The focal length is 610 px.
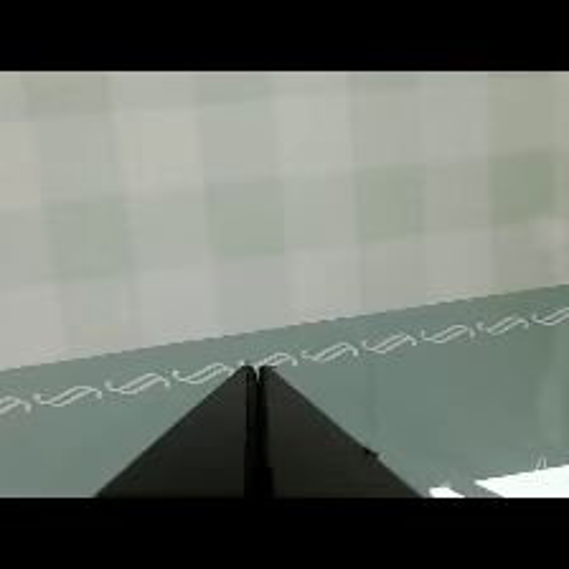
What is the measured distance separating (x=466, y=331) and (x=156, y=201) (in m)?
0.189

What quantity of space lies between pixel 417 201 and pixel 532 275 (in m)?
0.085

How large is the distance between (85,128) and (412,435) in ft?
0.806

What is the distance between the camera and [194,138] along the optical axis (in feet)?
0.995

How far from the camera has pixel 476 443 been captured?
1.200 feet

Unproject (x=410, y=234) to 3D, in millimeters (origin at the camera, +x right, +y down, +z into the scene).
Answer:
(80, -33, 336)

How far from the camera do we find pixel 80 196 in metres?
0.298

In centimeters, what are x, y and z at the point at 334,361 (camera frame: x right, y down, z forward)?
(3.8, 3.8, 33.9)

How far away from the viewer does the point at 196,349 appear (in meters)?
0.323

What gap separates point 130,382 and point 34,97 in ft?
0.483

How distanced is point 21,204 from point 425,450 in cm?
26.0

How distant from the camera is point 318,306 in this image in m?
0.332

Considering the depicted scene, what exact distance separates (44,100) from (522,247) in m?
0.267

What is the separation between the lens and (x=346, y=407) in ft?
1.134

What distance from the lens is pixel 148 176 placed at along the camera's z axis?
303 mm

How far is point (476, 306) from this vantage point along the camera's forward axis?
351 mm

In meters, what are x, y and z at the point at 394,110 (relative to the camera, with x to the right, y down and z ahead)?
(0.068, -0.097, 0.322)

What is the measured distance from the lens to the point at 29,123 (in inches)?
11.32
